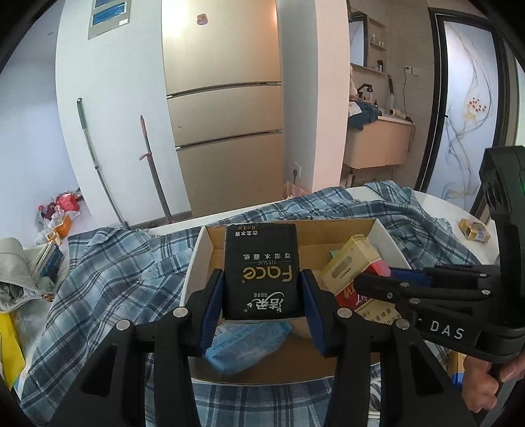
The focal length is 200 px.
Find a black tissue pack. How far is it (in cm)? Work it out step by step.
Location: (261, 289)
Endpoints: (225, 273), (299, 270)
Span in the image = √((299 − 225)² + (273 − 270)²) = 74 px
Real span ≈ 4.3 cm
Distance = focal length × real span ÷ span in the image = 200 × 4.3 ÷ 74 = 11.6 cm
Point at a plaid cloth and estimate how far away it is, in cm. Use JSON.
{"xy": [124, 275], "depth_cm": 21.8}
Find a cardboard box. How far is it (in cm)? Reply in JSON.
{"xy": [298, 361], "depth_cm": 15.2}
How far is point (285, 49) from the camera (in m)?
1.03
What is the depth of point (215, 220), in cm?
33.9
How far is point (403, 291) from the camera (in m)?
0.10
